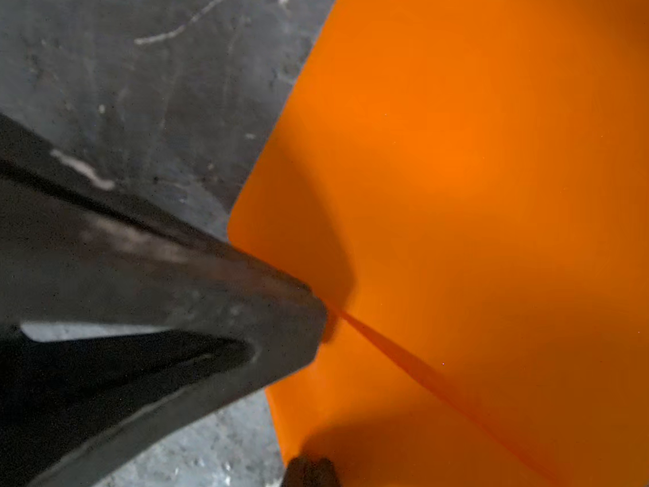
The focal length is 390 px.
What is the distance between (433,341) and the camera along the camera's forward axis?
81 millimetres

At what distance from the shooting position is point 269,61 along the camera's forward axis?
8.4 centimetres

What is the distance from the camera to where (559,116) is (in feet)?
0.234

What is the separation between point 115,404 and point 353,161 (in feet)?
0.208

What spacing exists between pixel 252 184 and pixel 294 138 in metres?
0.014

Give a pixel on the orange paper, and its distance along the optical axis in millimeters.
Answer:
[559, 179], 73 millimeters

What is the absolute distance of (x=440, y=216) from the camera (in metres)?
0.078

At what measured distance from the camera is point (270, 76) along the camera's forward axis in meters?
0.084

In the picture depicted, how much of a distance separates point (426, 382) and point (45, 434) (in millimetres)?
73

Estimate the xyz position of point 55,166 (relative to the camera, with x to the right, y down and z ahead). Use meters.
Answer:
(-0.043, -0.011, 0.060)

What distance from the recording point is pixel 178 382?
0.072m

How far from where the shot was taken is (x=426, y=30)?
2.94 inches

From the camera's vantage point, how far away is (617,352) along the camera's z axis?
2.92 inches

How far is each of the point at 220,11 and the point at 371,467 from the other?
0.101m

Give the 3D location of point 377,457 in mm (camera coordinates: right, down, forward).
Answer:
(12, 46, 87)

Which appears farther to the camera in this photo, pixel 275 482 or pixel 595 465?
pixel 275 482
